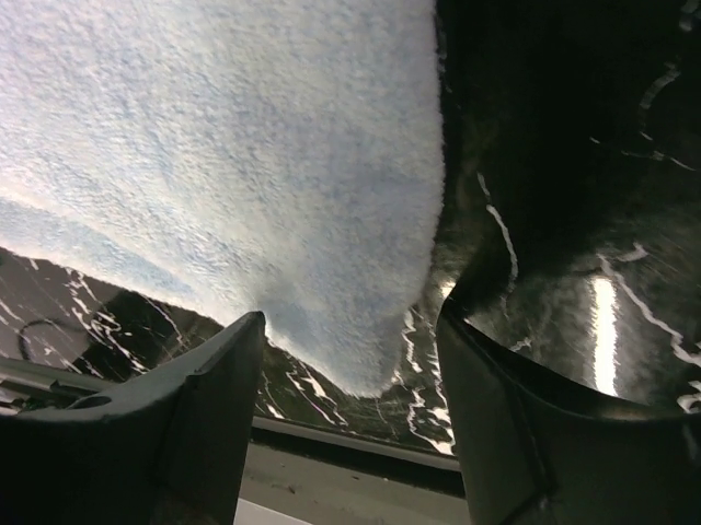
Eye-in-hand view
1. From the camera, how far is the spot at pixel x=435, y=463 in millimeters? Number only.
223
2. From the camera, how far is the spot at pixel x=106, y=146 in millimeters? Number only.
123
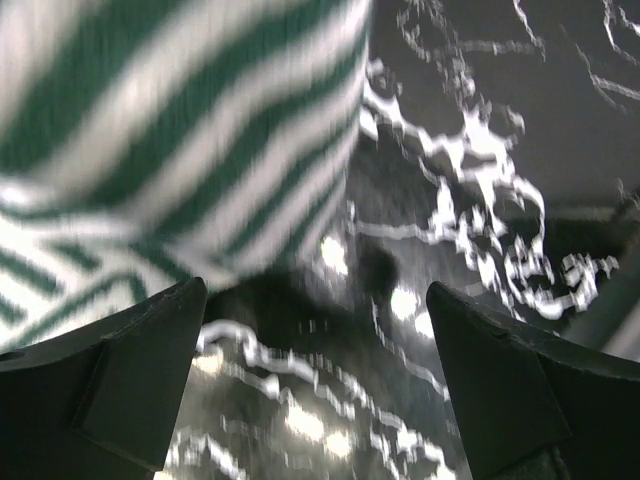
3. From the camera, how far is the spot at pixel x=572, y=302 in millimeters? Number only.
189
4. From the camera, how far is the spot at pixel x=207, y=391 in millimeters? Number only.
172
